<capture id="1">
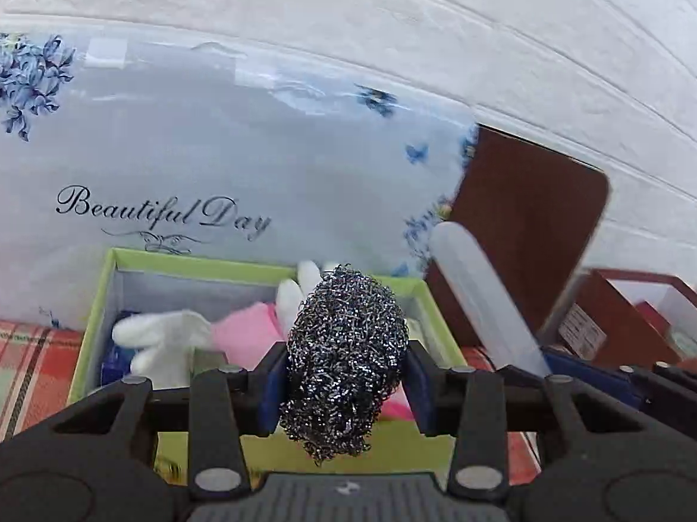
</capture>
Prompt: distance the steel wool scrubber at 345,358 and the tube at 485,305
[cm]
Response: approx 8.2 centimeters

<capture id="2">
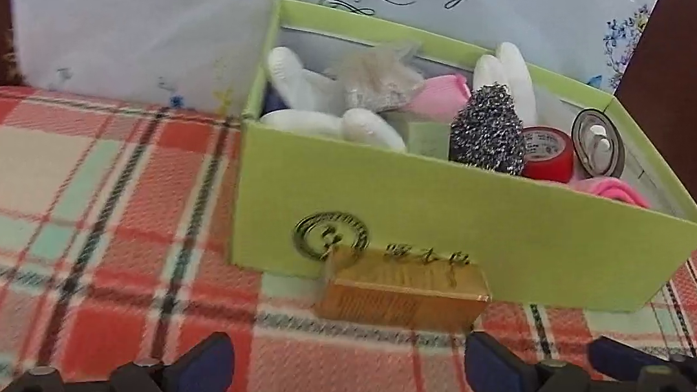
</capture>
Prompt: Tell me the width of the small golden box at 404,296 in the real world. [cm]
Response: I'd say 3.6 centimeters.

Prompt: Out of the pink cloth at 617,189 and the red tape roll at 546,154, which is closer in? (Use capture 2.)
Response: the pink cloth

